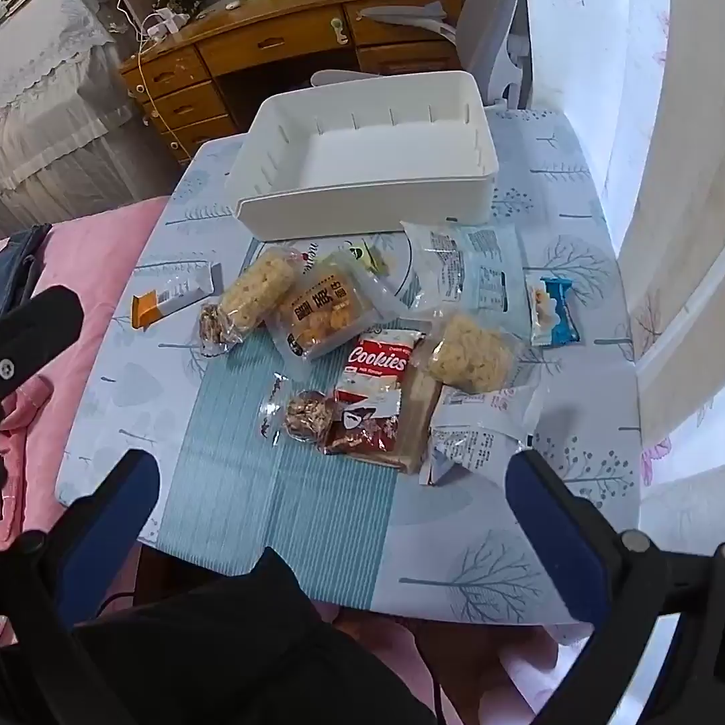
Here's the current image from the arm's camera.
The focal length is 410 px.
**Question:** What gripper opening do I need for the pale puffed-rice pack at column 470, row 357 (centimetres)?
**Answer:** 5.6 cm.

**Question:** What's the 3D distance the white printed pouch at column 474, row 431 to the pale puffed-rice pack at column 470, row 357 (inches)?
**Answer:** 2.9 in.

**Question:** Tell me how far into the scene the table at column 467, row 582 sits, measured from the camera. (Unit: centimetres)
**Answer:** 28.0 cm.

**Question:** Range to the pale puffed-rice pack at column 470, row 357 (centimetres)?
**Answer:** 33.3 cm.

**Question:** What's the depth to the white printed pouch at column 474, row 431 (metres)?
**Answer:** 0.283 m.

